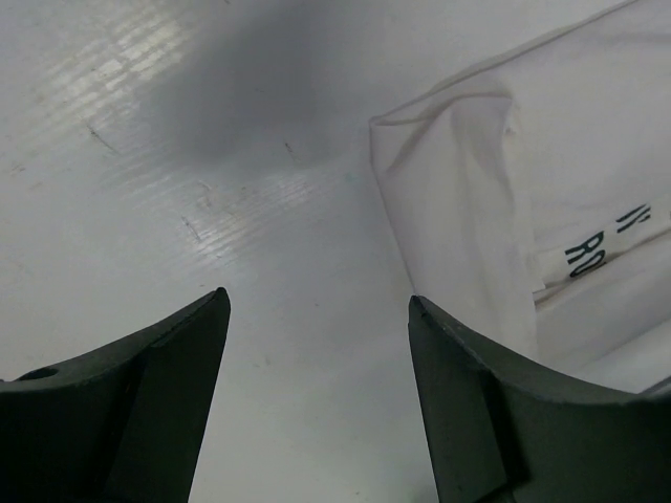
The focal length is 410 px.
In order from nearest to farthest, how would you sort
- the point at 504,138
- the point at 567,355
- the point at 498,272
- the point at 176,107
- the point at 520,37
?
1. the point at 176,107
2. the point at 520,37
3. the point at 504,138
4. the point at 498,272
5. the point at 567,355

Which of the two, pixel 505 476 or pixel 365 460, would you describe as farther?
pixel 365 460

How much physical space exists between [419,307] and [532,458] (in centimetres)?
7.7

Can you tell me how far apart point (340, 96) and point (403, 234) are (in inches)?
3.45

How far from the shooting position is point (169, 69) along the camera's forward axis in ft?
0.570

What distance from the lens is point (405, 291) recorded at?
0.870ft

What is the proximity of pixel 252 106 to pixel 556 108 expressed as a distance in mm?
167

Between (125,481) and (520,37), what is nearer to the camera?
(125,481)

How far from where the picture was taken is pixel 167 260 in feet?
0.702

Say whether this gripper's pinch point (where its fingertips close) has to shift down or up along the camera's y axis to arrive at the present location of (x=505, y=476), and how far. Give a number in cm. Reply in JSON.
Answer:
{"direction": "down", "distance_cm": 1.9}

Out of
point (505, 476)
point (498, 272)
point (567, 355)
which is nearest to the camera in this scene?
point (505, 476)

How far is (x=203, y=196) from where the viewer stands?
0.203m

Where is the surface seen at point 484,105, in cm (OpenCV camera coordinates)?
(8.0, -7.9, 21.5)

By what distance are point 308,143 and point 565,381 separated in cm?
16.2

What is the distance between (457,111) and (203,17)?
12.9 centimetres

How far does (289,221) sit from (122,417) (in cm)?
15.3

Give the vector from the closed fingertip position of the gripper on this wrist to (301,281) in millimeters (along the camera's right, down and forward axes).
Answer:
(-13, -2, 92)

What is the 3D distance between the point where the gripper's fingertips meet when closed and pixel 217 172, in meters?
0.092

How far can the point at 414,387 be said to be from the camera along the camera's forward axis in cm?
31.1

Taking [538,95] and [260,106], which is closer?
[260,106]

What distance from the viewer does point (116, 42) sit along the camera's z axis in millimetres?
165

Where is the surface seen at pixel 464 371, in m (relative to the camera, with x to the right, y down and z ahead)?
(0.028, 0.025, 0.087)

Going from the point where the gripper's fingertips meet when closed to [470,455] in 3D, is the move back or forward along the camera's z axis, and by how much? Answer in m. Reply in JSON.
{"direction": "back", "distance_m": 0.066}

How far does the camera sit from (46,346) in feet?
0.719

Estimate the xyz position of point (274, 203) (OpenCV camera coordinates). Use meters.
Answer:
(-0.031, -0.026, 0.214)

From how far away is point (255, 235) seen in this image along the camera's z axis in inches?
8.67

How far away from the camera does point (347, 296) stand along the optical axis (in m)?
0.255
